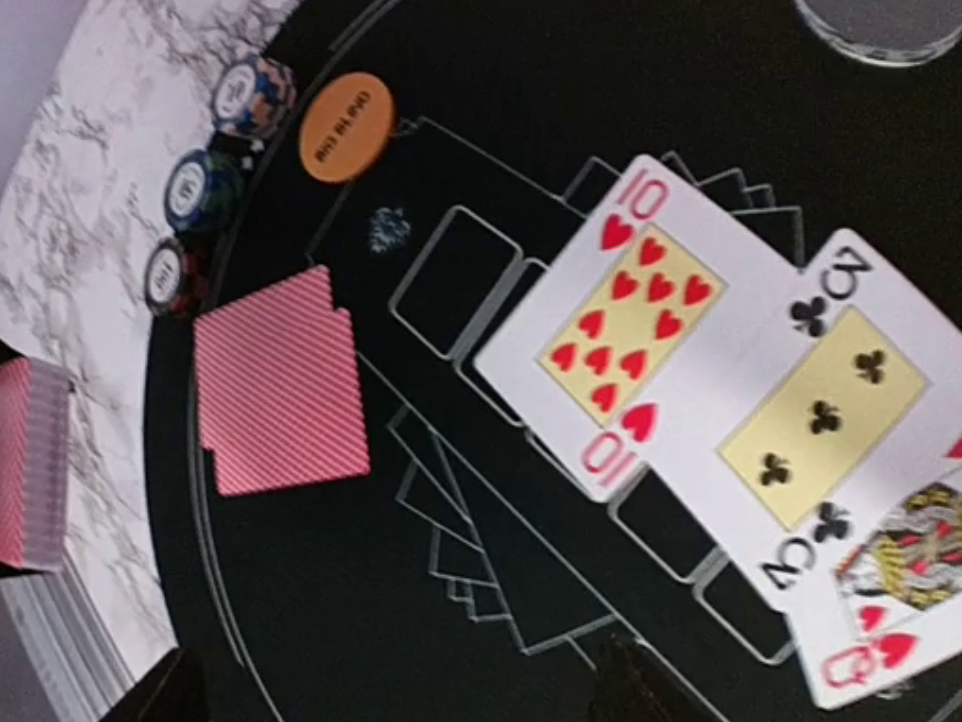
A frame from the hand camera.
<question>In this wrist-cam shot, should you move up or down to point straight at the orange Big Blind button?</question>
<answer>The answer is up.</answer>
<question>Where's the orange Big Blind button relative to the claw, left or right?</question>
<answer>Left.</answer>
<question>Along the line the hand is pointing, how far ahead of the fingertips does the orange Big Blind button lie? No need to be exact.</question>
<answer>Around 8 inches to go.</answer>
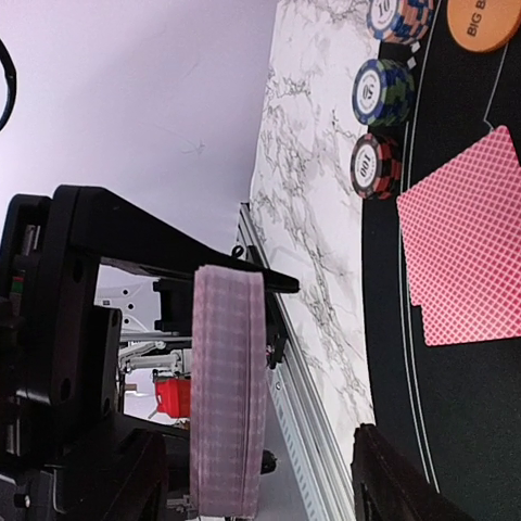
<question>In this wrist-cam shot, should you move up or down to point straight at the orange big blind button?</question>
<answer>The answer is up.</answer>
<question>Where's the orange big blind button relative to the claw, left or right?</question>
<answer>Right.</answer>
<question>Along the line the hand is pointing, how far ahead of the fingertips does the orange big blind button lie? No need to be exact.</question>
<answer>Around 4 inches to go.</answer>
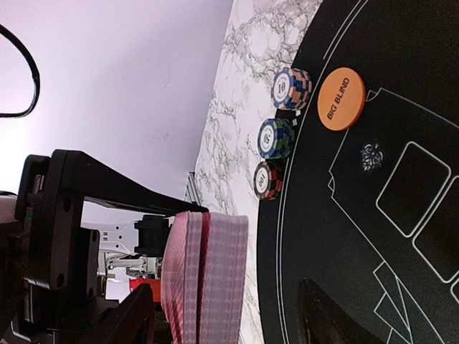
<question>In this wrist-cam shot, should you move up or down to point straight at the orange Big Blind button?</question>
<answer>The answer is up.</answer>
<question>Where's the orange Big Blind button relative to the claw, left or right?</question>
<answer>Right.</answer>
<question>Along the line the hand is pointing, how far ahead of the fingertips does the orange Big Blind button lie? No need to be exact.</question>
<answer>Around 4 inches to go.</answer>
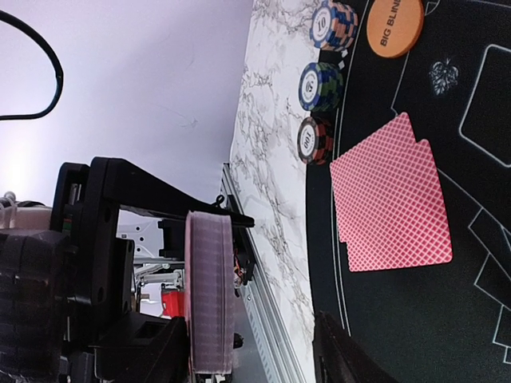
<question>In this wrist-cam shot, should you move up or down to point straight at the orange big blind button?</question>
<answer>The answer is up.</answer>
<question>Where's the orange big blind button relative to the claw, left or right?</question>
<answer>Right.</answer>
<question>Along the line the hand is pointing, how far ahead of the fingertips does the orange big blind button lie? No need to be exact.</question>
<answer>Around 4 inches to go.</answer>
